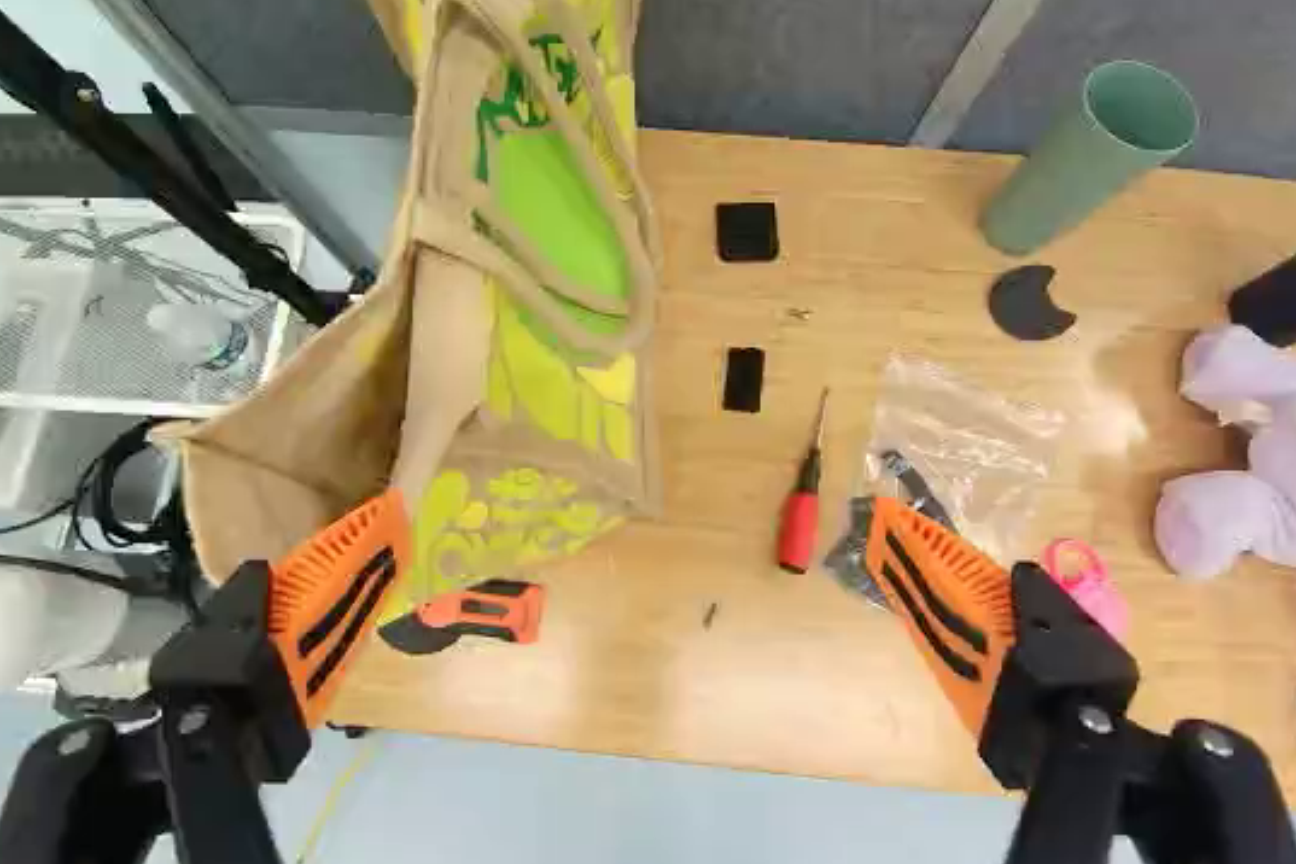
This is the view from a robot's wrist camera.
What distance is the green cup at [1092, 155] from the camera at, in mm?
About 441 millimeters from the camera.

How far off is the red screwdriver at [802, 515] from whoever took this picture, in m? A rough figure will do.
Somewhere near 0.48 meters.

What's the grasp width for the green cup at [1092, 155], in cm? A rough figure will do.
My estimate is 8 centimeters.

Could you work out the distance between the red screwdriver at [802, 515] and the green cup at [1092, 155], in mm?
It's about 359 millimeters.

